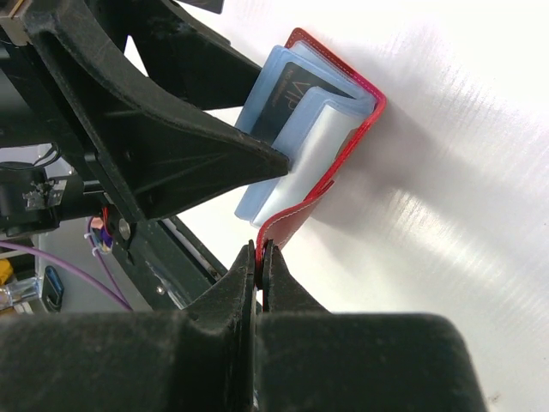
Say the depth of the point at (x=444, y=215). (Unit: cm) 19.2
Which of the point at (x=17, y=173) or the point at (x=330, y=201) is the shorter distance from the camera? point at (x=330, y=201)
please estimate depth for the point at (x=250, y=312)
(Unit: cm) 7.9
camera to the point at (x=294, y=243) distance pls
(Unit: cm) 27.0
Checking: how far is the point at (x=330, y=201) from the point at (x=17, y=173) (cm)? 38.1
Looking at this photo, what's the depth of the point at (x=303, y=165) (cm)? 17.5
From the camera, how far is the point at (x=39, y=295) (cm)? 88.0
